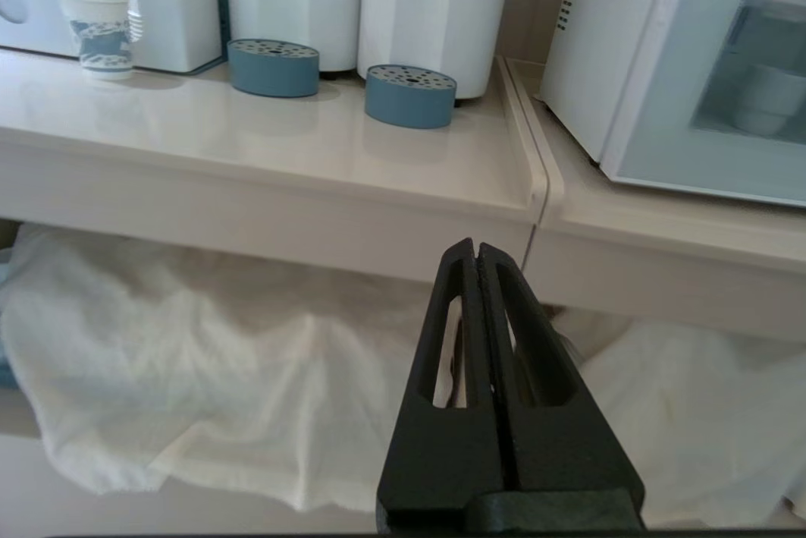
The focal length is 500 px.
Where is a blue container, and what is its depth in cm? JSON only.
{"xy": [411, 93], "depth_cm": 61.0}
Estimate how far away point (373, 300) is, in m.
0.772
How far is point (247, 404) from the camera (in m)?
0.758
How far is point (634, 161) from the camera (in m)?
0.532
